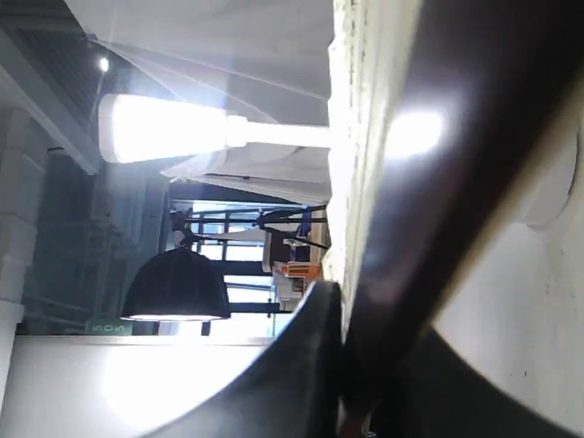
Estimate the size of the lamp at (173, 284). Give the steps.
Physical size ≈ 68.4 cm
Opposite edges: (131, 284), (224, 284)
Size in the image = 224 − 131 = 93 px
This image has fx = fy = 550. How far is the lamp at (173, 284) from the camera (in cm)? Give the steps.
Depth = focal length × physical size / size in the image = 550 × 68.4 / 93 = 404.5 cm
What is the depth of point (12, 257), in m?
4.298
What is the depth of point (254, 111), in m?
2.499
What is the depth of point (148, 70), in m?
2.224
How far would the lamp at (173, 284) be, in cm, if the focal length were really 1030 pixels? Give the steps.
Depth = focal length × physical size / size in the image = 1030 × 68.4 / 93 = 757.5 cm
